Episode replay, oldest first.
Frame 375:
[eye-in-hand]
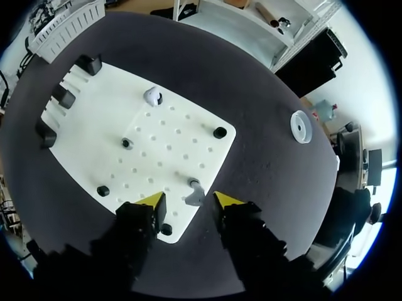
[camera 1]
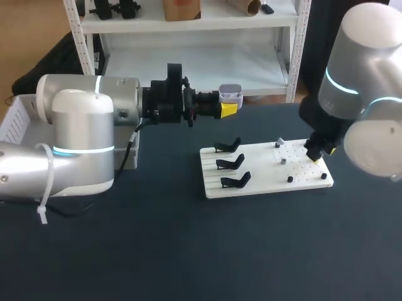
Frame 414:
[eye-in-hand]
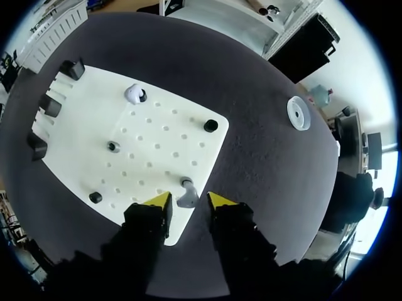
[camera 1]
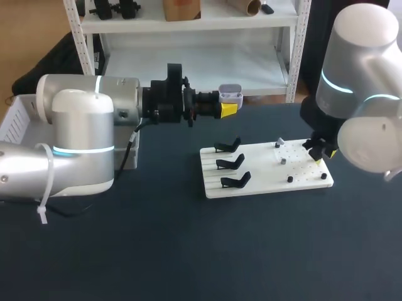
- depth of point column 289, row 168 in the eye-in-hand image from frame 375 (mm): 173
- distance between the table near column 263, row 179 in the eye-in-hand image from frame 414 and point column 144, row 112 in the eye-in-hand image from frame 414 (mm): 164
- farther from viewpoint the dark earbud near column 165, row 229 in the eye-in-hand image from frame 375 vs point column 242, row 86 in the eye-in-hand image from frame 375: point column 242, row 86 in the eye-in-hand image from frame 375
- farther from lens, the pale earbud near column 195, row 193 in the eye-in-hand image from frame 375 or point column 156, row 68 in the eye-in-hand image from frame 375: point column 156, row 68 in the eye-in-hand image from frame 375
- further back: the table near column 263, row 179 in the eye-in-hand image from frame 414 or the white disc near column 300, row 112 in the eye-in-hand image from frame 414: white disc
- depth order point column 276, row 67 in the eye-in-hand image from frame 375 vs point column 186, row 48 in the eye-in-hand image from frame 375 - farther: point column 276, row 67 in the eye-in-hand image from frame 375
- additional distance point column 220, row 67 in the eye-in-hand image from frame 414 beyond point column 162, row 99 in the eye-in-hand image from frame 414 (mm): 26
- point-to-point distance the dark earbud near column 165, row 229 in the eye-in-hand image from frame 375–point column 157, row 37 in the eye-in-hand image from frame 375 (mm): 286
